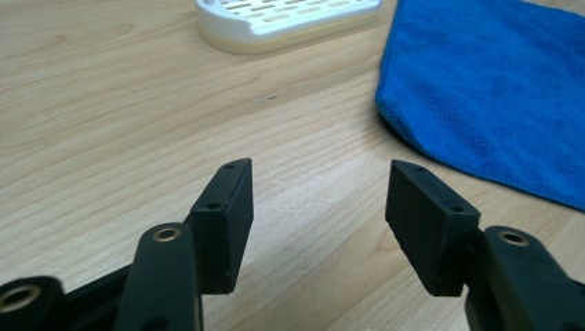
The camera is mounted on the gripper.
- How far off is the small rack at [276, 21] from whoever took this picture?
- 8.7 in
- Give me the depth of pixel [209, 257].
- 2.9 in
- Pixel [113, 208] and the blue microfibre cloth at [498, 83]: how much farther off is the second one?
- 3.8 in
